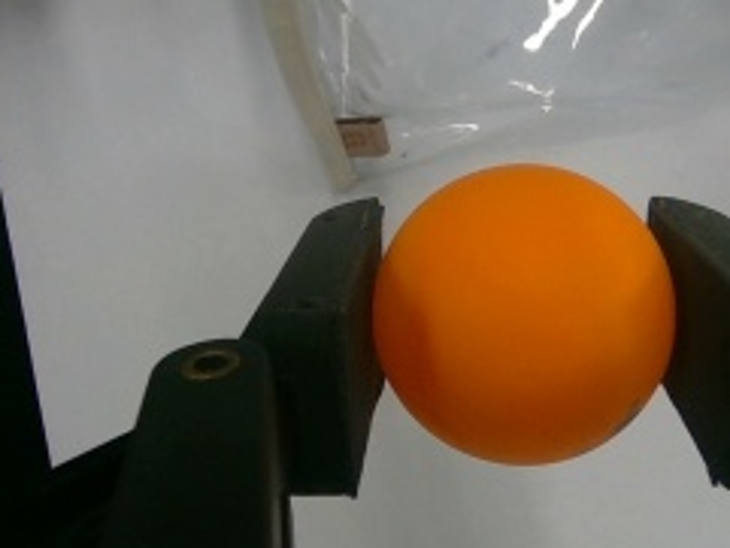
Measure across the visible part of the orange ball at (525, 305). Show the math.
Real size: about 4.4 cm
Endpoints: (525, 165), (525, 464)
Apparent size = 464 - 165 = 299 px
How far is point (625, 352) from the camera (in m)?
0.088
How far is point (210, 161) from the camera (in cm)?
30.4
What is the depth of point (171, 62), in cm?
31.0
